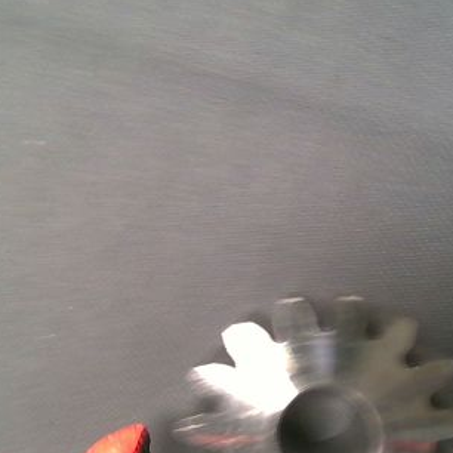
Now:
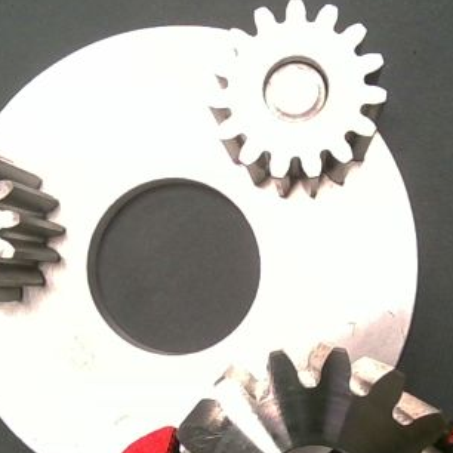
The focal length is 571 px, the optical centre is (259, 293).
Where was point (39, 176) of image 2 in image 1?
out of view
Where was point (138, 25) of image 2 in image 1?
out of view
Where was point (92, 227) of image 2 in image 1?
out of view
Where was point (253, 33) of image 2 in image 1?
out of view
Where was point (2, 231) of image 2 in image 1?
out of view
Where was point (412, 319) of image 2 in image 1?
out of view
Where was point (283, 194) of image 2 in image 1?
out of view
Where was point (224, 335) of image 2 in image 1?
out of view
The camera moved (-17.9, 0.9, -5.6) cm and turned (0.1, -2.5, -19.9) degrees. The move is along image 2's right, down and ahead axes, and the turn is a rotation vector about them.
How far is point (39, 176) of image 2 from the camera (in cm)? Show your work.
Match in image 1: out of view, so can't triangulate
Depth by eye ≈ 17.1 cm
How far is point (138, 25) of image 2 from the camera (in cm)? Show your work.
Match in image 1: out of view, so can't triangulate
Depth by eye ≈ 17.5 cm
